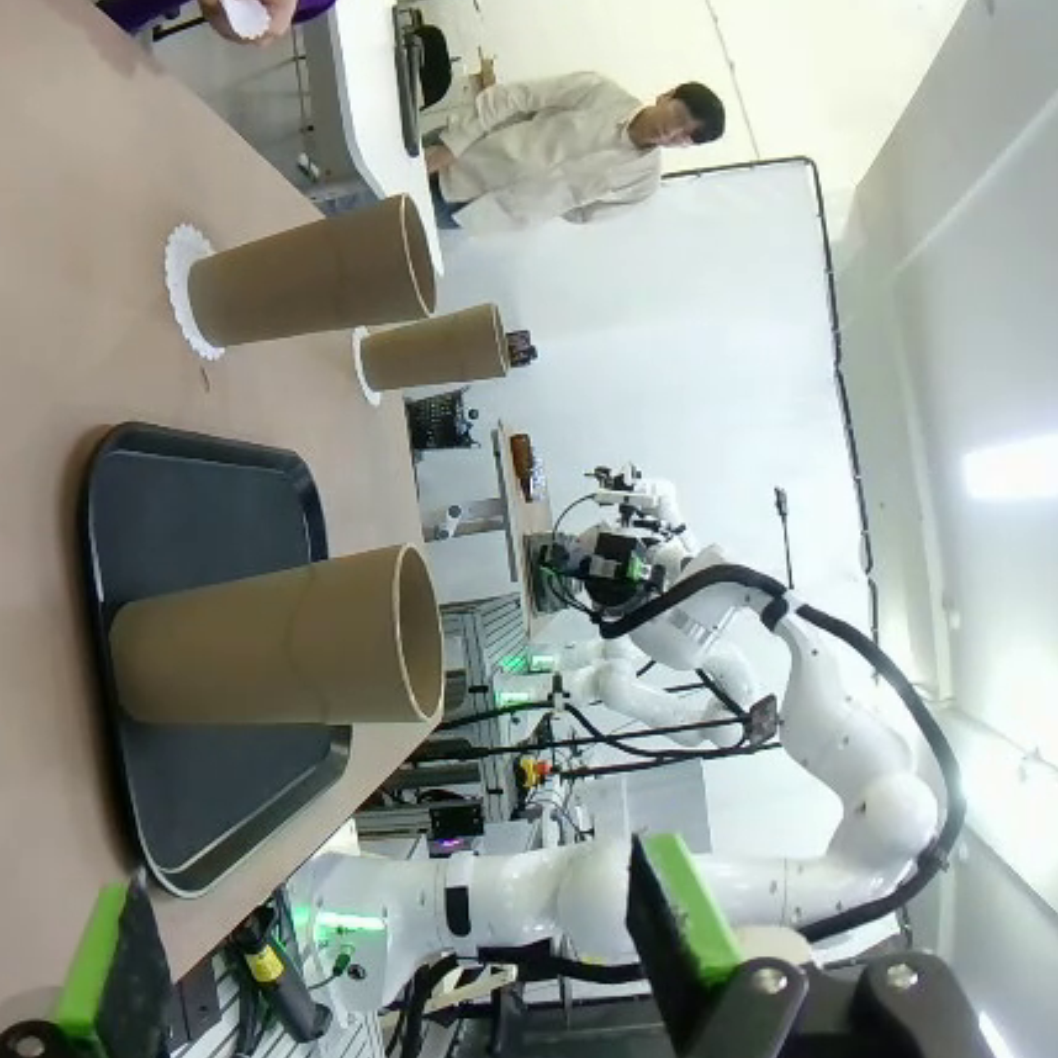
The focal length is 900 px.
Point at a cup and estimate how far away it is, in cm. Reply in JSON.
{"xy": [329, 639], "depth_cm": 38.5}
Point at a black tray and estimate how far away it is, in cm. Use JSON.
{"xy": [181, 509], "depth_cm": 53.5}
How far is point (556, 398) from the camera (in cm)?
356.9
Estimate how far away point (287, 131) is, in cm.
311.9
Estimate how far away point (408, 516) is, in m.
1.157
